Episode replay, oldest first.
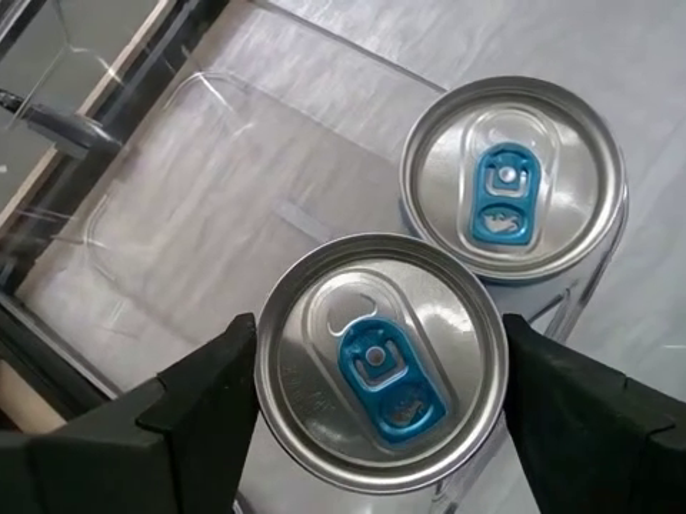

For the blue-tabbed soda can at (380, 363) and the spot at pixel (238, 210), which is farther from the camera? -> The spot at pixel (238, 210) is the farther one.
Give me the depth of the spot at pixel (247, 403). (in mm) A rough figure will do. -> I'd estimate 91 mm.
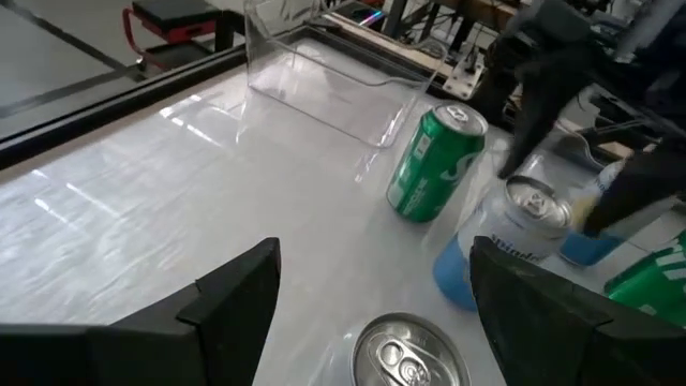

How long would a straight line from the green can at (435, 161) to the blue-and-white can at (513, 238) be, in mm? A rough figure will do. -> Somewhere around 105 mm.
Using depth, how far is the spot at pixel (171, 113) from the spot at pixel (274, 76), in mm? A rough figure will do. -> Just about 179 mm.
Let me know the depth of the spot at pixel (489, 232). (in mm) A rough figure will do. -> Maybe 266 mm.
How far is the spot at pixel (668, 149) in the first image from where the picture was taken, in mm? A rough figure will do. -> It's 243 mm away.
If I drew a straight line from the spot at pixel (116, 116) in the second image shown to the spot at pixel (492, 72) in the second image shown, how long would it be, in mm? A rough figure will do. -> Approximately 548 mm.
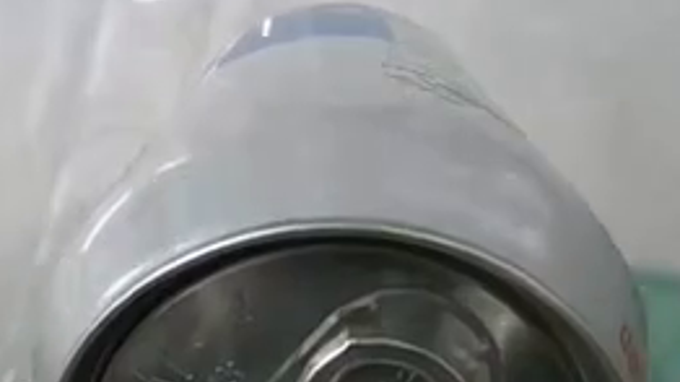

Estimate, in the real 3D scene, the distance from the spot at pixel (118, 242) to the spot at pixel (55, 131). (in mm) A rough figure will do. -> They're about 198 mm apart.
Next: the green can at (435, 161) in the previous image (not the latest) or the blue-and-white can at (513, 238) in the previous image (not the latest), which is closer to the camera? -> The closer one is the blue-and-white can.
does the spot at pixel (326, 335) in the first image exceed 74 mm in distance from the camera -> yes
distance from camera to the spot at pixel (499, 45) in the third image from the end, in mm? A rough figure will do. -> The camera is 269 mm from the spot at pixel (499, 45) in the third image from the end.
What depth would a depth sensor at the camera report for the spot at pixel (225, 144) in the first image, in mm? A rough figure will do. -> Roughly 289 mm.
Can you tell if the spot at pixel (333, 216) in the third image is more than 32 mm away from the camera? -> yes
